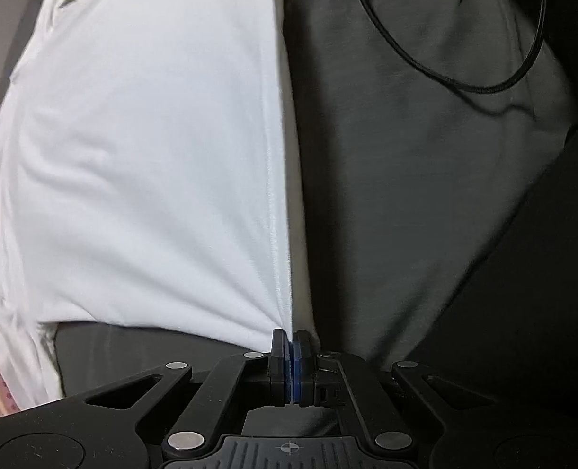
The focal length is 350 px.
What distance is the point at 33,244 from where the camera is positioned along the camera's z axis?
1.195 ft

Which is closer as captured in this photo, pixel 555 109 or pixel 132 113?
pixel 555 109

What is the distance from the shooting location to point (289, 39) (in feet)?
0.690

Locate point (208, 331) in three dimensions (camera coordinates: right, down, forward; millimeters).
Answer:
(-54, 64, 227)

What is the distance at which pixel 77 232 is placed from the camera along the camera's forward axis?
0.311m

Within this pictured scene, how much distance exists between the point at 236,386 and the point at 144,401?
24 mm

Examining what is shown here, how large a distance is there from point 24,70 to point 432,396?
705mm

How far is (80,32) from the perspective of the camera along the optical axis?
353mm

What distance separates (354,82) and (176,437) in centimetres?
19.6

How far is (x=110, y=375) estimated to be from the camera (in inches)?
11.19

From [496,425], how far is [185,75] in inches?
11.21

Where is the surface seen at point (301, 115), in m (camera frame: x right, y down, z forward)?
(0.007, -0.072, 0.207)

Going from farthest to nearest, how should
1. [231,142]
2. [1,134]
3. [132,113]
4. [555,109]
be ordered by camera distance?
[1,134], [132,113], [231,142], [555,109]

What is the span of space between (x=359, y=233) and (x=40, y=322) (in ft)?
1.316

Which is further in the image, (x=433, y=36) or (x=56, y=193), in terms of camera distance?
(x=56, y=193)

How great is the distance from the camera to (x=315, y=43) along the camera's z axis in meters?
0.205

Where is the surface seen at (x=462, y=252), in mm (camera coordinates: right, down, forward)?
(89, 9, 167)

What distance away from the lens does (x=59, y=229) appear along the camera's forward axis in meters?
0.330

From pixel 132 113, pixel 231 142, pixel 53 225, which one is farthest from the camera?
pixel 53 225

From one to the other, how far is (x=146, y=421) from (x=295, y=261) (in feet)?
0.346

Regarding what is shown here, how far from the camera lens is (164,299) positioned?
0.247 metres

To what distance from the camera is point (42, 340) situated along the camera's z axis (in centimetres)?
35.1
